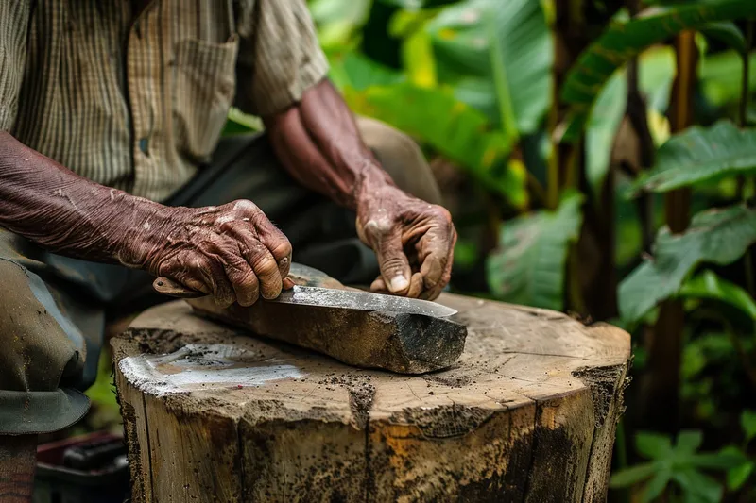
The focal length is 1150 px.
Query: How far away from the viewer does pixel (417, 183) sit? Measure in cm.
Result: around 148.8 cm
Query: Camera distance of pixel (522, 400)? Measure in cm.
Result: around 104.7 cm
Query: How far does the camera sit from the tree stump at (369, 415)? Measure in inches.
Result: around 40.3 in
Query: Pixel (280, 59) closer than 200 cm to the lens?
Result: yes
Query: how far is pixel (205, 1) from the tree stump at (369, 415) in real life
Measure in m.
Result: around 0.593 m
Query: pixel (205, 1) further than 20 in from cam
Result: yes
